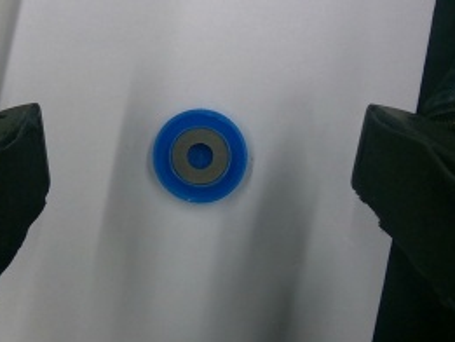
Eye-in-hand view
Q1. camera to the blue disc at pixel [199, 150] distance pls
A) 0.06 m
B) 0.12 m
A1. B)

Q2. the blue disc at pixel [199, 150], width
A) 0.03 m
B) 0.05 m
A2. A)

